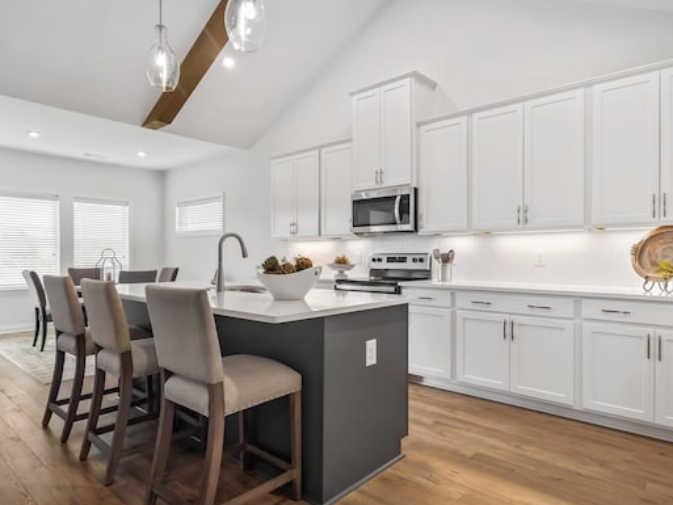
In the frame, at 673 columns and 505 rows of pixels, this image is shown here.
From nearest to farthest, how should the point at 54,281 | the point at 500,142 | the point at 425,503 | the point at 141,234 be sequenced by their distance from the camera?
the point at 425,503 < the point at 54,281 < the point at 500,142 < the point at 141,234

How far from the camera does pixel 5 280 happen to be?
6.48m

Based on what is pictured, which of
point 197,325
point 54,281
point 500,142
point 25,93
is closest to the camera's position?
point 197,325

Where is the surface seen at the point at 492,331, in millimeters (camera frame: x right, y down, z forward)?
(1207, 608, 3372)

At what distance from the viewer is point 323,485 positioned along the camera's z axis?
6.52 feet

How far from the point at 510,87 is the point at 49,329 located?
269 inches

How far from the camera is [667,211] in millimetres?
2822

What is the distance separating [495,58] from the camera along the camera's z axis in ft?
13.2

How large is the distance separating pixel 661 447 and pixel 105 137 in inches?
257

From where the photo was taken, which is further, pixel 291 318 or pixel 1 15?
pixel 1 15

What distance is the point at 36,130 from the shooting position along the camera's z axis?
18.2ft

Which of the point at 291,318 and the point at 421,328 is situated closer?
the point at 291,318

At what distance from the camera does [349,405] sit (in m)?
2.12

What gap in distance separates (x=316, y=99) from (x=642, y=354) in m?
4.47

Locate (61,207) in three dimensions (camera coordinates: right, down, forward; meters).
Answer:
(-4.35, -0.70, 7.02)

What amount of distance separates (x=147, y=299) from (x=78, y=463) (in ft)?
3.97

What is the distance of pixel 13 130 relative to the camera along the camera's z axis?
5544 millimetres

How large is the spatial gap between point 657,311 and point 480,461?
4.73ft

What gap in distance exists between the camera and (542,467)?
2359mm

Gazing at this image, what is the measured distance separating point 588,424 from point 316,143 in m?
4.19

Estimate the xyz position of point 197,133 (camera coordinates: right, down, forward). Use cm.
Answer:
(-182, -156, 581)

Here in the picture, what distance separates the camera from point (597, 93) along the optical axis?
10.3 ft

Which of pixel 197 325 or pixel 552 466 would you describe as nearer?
pixel 197 325
